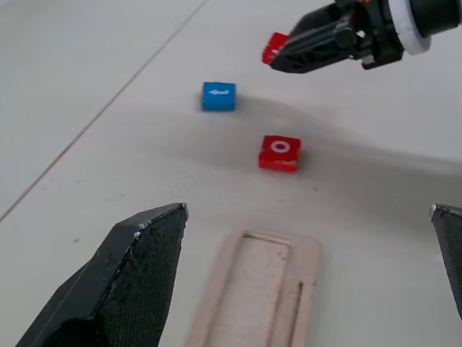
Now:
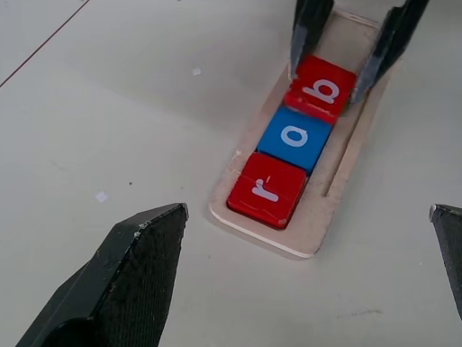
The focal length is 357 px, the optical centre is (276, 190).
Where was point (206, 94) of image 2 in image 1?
out of view
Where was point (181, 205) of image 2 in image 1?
on the gripper
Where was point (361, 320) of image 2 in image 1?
out of view
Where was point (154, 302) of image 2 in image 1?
on the gripper
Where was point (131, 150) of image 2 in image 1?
out of view
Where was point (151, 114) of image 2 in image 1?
out of view
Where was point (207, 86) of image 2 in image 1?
out of view
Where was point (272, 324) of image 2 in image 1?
out of view
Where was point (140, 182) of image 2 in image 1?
out of view
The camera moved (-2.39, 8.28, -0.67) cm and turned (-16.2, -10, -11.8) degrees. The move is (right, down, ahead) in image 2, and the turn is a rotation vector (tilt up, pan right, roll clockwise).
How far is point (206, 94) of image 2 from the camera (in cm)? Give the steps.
In image 1: out of view, so can't triangulate
Estimated depth ≈ 21.6 cm
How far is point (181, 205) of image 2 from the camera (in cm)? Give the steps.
In image 1: it moves with the camera, so can't triangulate
Estimated depth ≈ 10.0 cm
